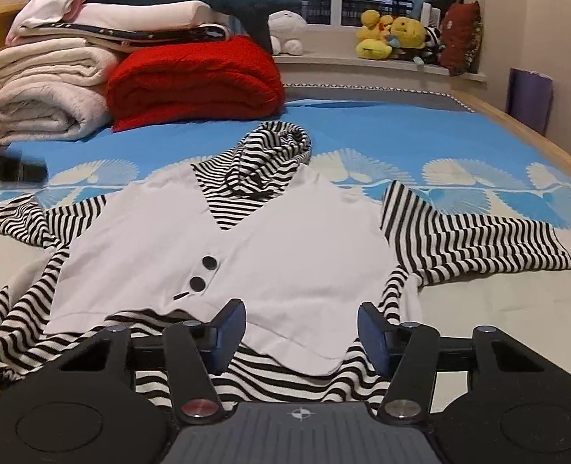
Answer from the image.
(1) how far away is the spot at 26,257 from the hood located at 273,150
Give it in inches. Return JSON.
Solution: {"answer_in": 21.2}
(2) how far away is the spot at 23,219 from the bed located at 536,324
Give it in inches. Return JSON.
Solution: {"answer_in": 34.0}
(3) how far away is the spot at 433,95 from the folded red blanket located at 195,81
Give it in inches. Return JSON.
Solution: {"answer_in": 41.6}
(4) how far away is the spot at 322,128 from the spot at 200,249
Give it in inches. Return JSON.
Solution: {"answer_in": 24.4}
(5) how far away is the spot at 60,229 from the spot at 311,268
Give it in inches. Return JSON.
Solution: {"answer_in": 17.2}
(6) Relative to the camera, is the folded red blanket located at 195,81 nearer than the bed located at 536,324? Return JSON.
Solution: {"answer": false}
